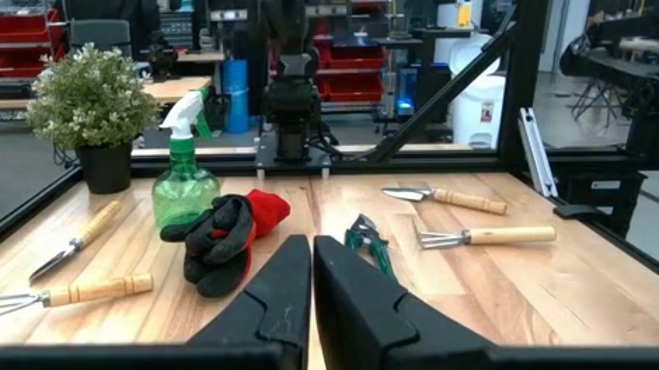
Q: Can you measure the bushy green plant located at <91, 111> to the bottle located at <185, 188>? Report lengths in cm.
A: 20
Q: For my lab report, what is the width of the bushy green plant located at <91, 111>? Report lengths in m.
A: 0.16
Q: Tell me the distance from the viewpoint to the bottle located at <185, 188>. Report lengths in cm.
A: 52
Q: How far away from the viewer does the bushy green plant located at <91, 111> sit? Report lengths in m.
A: 0.62
